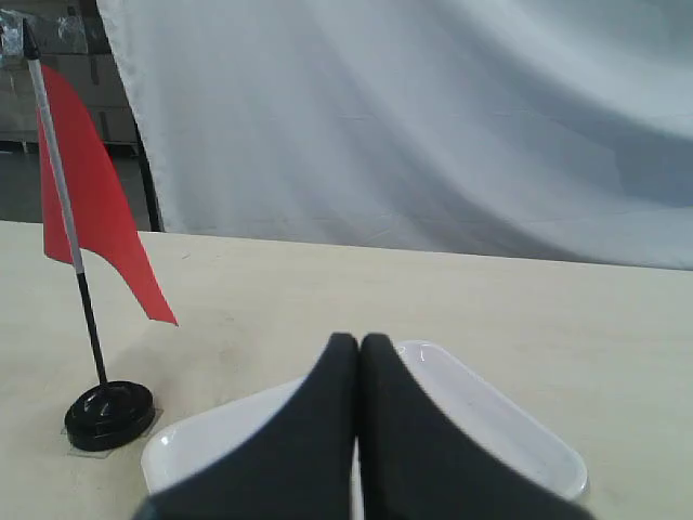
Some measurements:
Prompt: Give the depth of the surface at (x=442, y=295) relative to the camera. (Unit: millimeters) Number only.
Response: 614

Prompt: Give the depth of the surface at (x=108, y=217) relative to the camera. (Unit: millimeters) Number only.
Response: 391

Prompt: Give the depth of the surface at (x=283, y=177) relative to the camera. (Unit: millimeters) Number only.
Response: 1288

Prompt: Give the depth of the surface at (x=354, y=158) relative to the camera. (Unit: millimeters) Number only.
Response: 1250

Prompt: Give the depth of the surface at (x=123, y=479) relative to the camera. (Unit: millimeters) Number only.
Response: 378

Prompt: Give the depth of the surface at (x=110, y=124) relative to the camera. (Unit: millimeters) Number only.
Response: 3614

